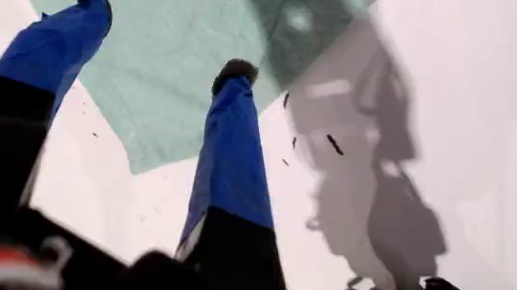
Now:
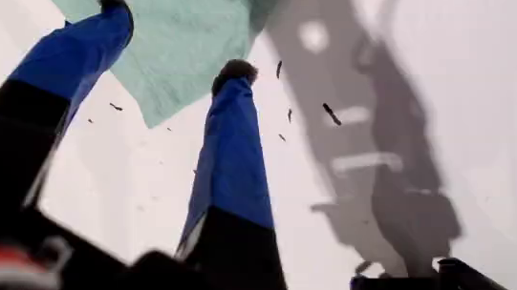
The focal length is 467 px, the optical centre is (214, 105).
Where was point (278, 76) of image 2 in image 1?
[285, 106]
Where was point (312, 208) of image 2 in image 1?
[311, 227]
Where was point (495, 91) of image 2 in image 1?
[490, 134]
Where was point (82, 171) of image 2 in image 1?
[83, 180]
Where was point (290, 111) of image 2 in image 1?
[295, 139]
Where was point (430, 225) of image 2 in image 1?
[421, 248]
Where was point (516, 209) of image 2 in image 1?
[501, 238]
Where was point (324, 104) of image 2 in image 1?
[328, 135]
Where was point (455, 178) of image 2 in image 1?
[447, 208]
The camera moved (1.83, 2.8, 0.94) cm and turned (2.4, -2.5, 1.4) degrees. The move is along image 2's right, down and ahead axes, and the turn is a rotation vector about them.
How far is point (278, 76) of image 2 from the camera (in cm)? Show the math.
Same point in image 1: (285, 106)
Lens distortion: small
With the camera's turn undone = (285, 106) rotated by (-2.4, 2.5, -1.4) degrees = (306, 124)
Disparity in y = 124 - 76 = 48 px
Pixels from centre = 124 - 105 = 19 px
Depth = (focal length * move down - pixels from centre * move ahead) / disparity = (467 * 2.8 - 19 * 0.94) / 48 = (1307.6 - 17.86) / 48 = 1289.74 / 48 = 26.9 cm
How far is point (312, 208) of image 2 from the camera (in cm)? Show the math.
Same point in image 1: (311, 227)
Lens distortion: small
With the camera's turn undone = (311, 227) rotated by (-2.4, 2.5, -1.4) degrees = (337, 247)
Disparity in y = 247 - 208 = 39 px
Pixels from centre = 247 - 105 = 142 px
Depth = (focal length * move down - pixels from centre * move ahead) / disparity = (467 * 2.8 - 142 * 0.94) / 39 = (1307.6 - 133.48) / 39 = 1174.12 / 39 = 30.1 cm
